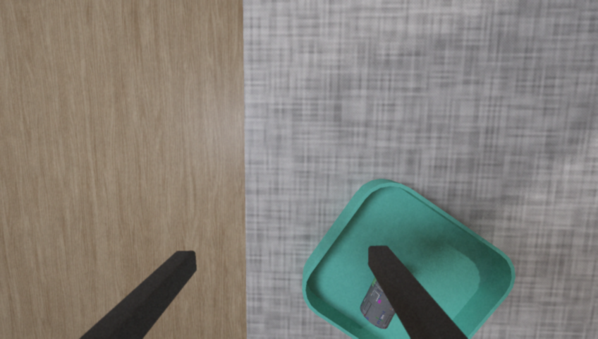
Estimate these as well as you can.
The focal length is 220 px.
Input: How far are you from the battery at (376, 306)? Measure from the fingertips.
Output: 170 millimeters
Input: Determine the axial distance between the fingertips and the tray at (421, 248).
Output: 125 millimeters
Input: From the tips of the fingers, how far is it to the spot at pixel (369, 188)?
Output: 136 millimeters
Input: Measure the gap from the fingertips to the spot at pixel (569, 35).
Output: 361 millimeters
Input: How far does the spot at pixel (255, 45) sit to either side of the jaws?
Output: 37 millimeters left
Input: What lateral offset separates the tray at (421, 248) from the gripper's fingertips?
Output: 151 millimeters right
